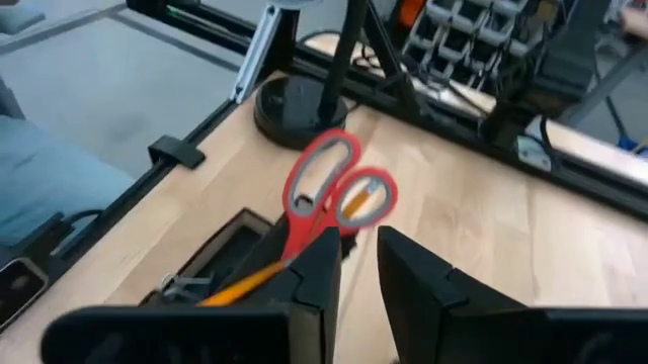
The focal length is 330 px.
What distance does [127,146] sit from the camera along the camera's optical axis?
1379 mm

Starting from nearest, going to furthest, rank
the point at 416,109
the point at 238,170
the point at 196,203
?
the point at 196,203
the point at 238,170
the point at 416,109

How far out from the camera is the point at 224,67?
6.093ft

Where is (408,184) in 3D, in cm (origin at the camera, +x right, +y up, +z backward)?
(10.7, -0.1, -42.2)

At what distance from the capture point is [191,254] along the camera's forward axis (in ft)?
1.00

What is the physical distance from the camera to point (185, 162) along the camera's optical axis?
0.36m

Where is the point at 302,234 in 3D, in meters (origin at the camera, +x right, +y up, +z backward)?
(-0.016, -0.035, -0.228)

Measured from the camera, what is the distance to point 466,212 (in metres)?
0.41

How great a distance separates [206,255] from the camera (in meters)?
0.28

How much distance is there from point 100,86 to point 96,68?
0.523 ft

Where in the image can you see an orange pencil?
(243, 285)

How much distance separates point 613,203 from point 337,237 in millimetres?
559

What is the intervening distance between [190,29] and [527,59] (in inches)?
19.67

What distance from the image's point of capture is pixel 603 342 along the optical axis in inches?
1.37

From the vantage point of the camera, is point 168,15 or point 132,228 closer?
point 132,228

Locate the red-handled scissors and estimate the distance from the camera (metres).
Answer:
[324, 187], 0.226 metres

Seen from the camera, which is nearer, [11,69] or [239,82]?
[239,82]

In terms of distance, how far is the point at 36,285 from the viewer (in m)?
0.24

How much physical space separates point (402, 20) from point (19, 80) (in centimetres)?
210.5
